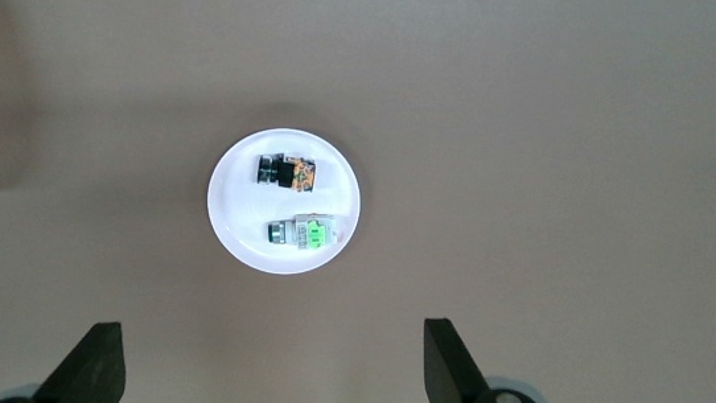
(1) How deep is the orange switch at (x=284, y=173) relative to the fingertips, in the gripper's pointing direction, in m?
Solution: 0.443 meters.
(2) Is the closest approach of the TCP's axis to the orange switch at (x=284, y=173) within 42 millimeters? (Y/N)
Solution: Y.
